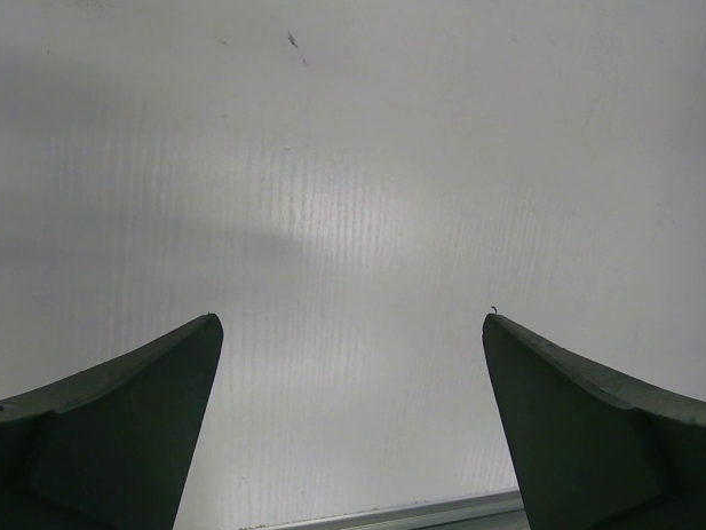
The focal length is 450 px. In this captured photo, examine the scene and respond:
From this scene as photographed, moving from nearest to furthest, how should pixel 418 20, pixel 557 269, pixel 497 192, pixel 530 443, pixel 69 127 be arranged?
pixel 530 443, pixel 69 127, pixel 418 20, pixel 497 192, pixel 557 269

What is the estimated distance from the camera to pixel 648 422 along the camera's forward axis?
6.6 cm

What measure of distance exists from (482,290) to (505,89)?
123 millimetres

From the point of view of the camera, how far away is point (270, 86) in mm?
221

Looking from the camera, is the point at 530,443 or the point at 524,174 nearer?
the point at 530,443

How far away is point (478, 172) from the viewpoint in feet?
0.89

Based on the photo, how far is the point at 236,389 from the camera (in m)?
0.24

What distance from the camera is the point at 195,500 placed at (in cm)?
24.5

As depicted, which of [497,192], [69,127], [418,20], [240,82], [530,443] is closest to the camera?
[530,443]

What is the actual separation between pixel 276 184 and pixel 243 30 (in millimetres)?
73

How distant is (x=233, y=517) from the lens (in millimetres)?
255

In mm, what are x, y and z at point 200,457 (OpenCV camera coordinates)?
(-83, 105, 242)

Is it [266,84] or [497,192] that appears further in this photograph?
[497,192]

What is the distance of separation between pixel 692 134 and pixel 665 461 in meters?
0.37

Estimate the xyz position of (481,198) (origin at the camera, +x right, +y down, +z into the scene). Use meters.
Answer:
(0.079, -0.041, 0.275)

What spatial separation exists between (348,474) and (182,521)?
98 millimetres

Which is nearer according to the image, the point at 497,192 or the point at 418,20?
the point at 418,20

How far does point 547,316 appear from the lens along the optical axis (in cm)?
31.1

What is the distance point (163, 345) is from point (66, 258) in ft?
0.41

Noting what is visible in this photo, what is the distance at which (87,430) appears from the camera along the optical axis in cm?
7.7

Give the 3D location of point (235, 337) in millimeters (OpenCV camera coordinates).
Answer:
(-62, 38, 236)

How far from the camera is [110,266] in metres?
0.21

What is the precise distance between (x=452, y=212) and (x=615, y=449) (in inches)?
8.12
